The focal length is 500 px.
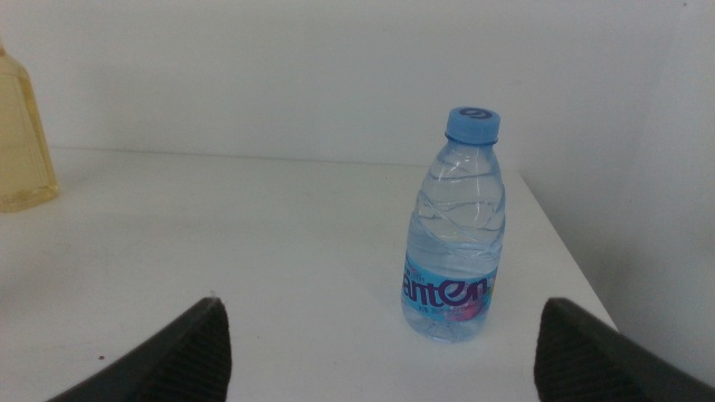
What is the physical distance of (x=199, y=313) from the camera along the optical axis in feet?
0.344

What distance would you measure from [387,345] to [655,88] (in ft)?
1.573

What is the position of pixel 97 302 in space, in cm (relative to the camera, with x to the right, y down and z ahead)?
(-19.8, 7.8, 38.7)

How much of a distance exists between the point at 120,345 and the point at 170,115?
363 mm

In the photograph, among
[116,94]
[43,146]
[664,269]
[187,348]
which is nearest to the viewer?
[187,348]

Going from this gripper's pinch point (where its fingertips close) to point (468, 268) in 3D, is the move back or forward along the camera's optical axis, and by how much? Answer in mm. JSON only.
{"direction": "forward", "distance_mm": 220}

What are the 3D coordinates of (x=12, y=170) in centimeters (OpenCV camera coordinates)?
(-32.6, -2.8, 48.1)

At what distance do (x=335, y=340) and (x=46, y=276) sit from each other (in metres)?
0.240

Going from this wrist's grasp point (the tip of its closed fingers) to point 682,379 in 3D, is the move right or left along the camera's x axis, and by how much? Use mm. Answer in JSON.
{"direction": "right", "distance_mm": 45}

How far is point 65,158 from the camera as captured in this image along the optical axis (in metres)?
0.615

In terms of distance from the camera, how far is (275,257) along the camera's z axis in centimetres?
45.8

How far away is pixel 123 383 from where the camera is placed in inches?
3.11

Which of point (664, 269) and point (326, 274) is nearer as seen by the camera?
point (326, 274)

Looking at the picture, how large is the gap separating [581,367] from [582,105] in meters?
0.596

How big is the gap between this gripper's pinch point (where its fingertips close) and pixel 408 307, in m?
0.257

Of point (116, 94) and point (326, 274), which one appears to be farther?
point (116, 94)

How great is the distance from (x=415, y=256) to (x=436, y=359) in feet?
0.256

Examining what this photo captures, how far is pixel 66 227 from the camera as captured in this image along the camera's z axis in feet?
1.550

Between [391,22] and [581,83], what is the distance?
241 millimetres

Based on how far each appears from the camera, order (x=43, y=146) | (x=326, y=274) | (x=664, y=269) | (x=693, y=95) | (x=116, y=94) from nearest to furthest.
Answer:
1. (x=326, y=274)
2. (x=43, y=146)
3. (x=693, y=95)
4. (x=664, y=269)
5. (x=116, y=94)

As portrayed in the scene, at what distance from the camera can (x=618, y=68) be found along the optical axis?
0.602 metres

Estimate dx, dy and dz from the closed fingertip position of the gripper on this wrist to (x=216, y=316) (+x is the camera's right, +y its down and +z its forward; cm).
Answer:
(-3.6, -0.7, -1.2)

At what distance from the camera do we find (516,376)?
0.356 m

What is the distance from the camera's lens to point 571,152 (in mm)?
657

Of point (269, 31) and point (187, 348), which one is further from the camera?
point (269, 31)

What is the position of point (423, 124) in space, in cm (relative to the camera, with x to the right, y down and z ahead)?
(8.5, -9.6, 64.1)

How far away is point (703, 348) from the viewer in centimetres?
50.5
